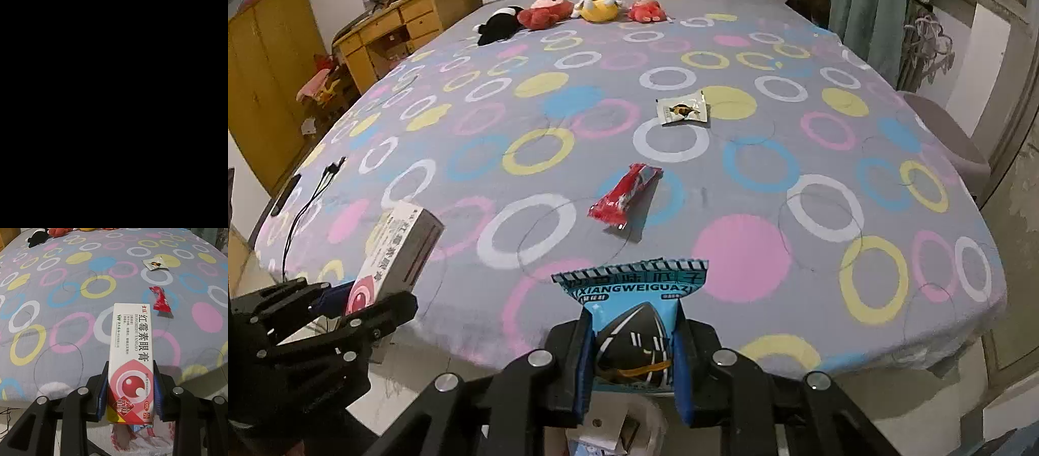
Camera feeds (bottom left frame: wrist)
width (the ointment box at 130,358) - 33 millimeters.
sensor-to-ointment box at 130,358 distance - 101 millimeters.
